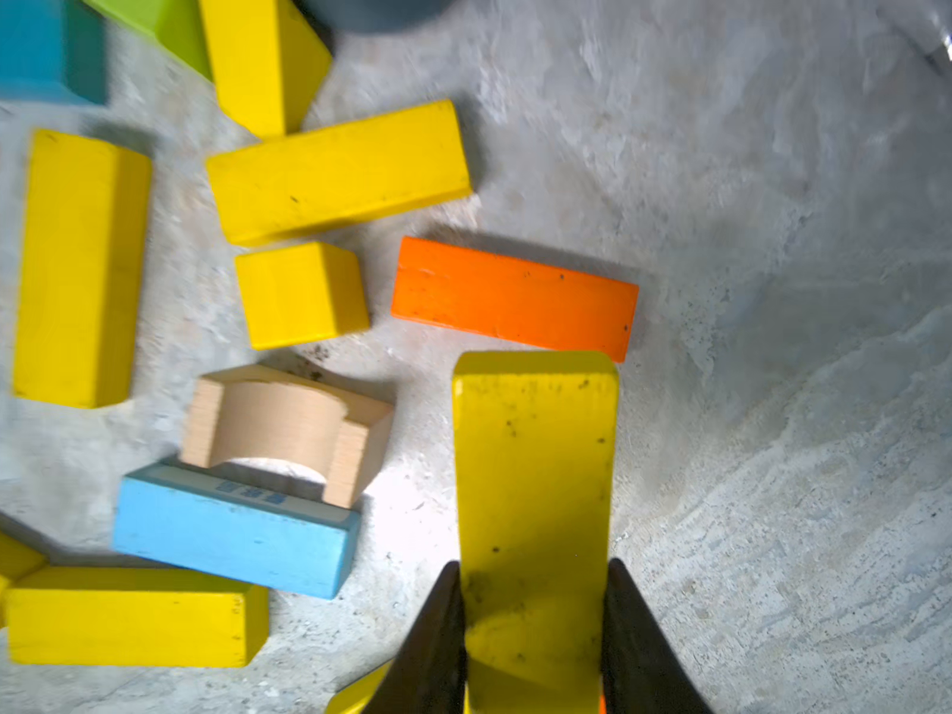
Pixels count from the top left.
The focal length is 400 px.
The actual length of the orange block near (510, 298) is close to 0.089 m.
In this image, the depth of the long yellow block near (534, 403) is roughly 0.071 m.
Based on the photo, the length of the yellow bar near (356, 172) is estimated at 0.089 m.
